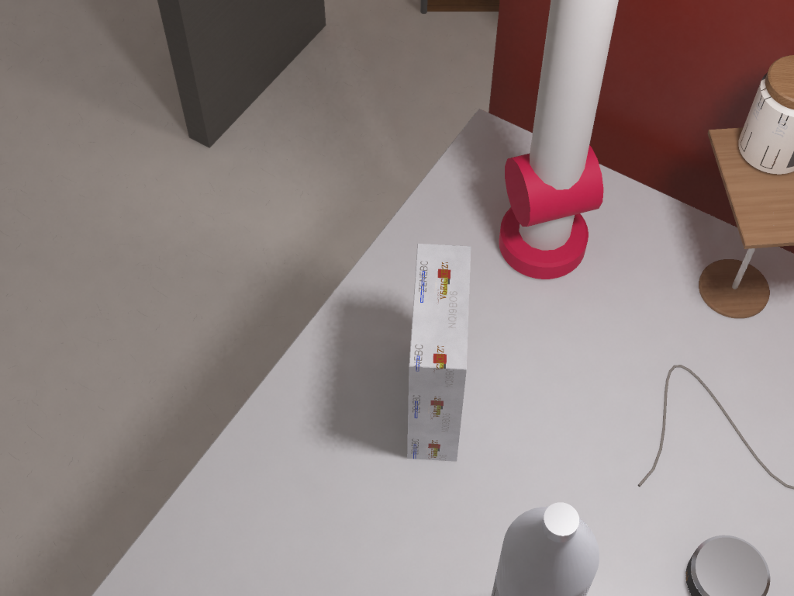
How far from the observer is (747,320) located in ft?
4.686

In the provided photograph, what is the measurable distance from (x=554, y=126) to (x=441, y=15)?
1.484 meters

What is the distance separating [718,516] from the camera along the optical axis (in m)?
1.284

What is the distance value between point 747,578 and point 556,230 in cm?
47.1

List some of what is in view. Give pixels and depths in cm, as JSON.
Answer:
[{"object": "bottle", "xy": [547, 554], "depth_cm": 97.2}]

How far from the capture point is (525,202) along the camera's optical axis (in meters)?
1.354

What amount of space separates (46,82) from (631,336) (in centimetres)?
165.3

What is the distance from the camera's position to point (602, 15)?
1.122m

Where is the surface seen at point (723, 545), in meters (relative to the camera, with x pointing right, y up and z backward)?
(0.358, -0.271, -1.228)

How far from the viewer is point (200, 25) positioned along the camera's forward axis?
85.85 inches

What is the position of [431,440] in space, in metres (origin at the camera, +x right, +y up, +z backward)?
(0.039, -0.162, -1.278)

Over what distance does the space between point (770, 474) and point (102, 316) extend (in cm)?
135.7

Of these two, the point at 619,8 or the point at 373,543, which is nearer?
the point at 373,543

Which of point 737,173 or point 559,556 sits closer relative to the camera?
point 559,556

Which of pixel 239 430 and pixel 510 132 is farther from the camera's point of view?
pixel 510 132

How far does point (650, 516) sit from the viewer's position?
128.4 cm

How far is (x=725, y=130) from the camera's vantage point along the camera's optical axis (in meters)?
1.309

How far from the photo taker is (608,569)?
1250mm
